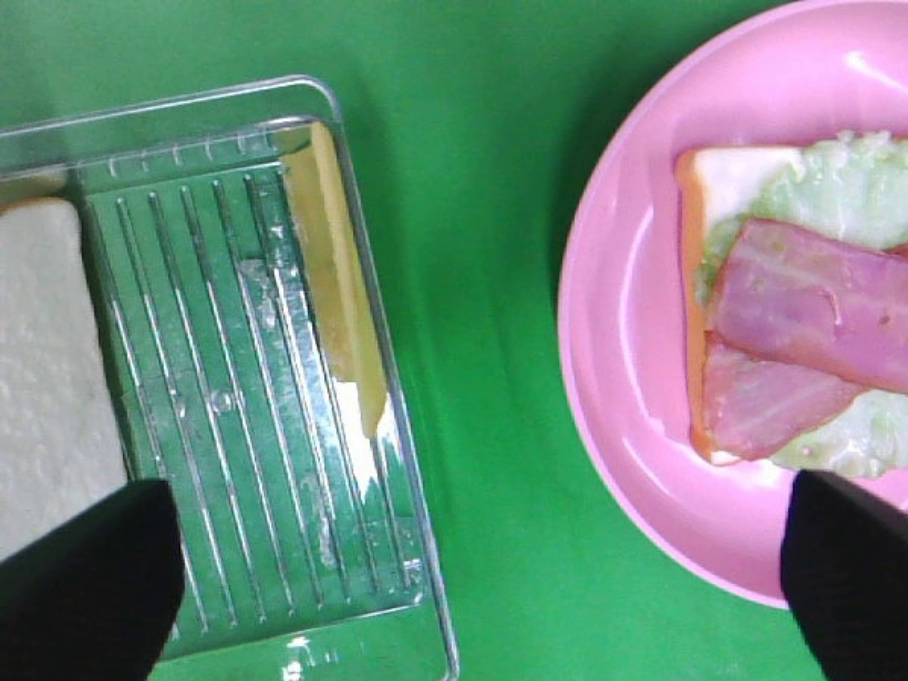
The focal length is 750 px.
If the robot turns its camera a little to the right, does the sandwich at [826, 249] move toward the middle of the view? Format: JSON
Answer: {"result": "yes"}
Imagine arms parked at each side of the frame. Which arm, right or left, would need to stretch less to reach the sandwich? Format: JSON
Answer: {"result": "right"}
